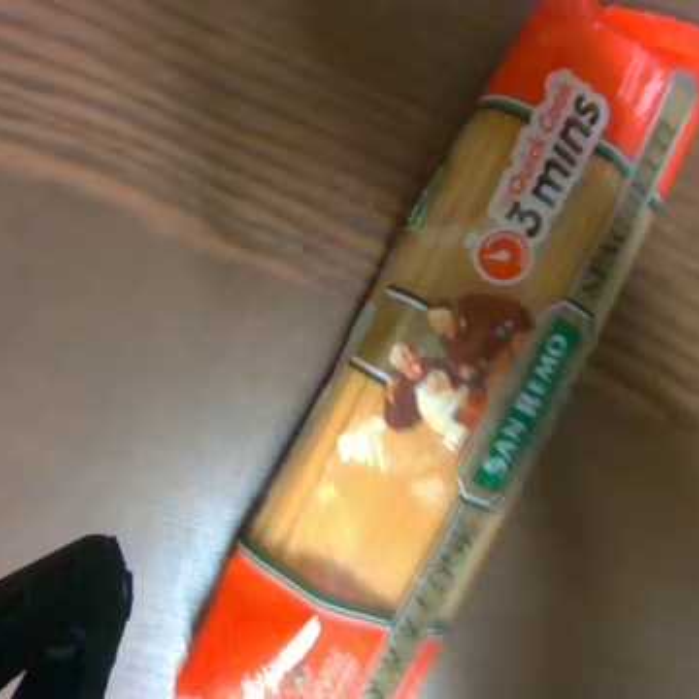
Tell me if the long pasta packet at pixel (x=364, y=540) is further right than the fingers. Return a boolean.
false

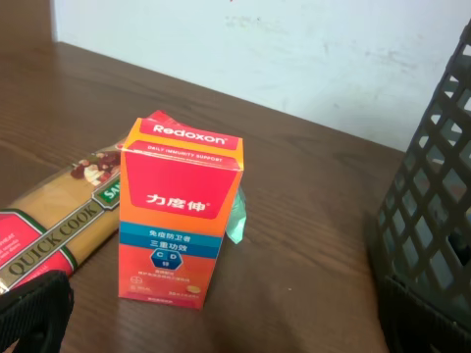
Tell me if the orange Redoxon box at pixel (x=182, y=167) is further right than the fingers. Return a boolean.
false

